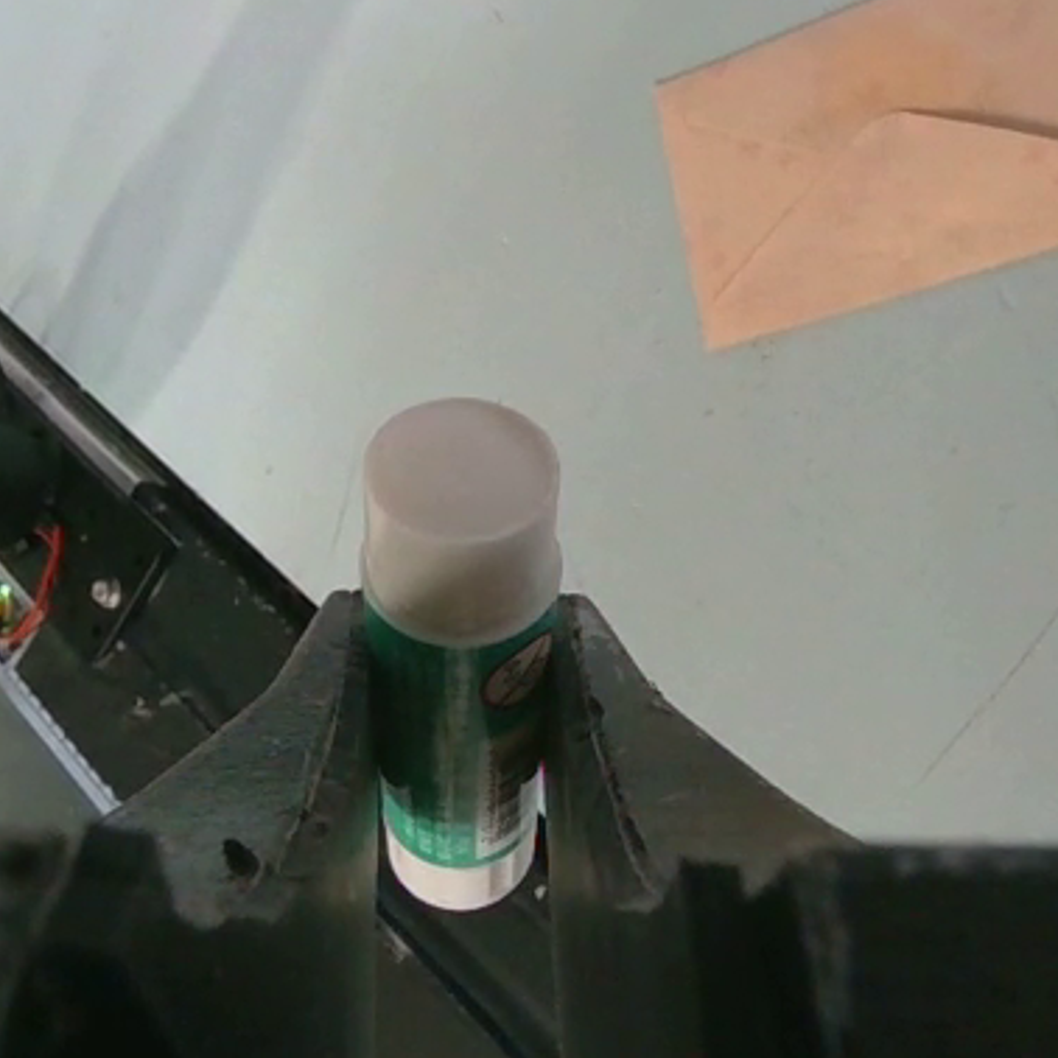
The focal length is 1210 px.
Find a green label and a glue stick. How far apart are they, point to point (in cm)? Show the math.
Green label: at (457, 695), depth: about 11.4 cm
Glue stick: at (457, 463), depth: about 10.5 cm
Offset across the image: about 2.2 cm
Depth offset = 11.4 - 10.5 = 0.9 cm
Total distance = sqrt(offset across the image^2 + depth offset^2) = sqrt(2.2^2 + 0.9^2) = 2.4 cm
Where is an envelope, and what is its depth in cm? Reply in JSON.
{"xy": [919, 141], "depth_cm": 41.6}
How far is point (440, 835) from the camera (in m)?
0.128
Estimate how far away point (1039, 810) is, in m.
0.368
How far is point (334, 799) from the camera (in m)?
0.084
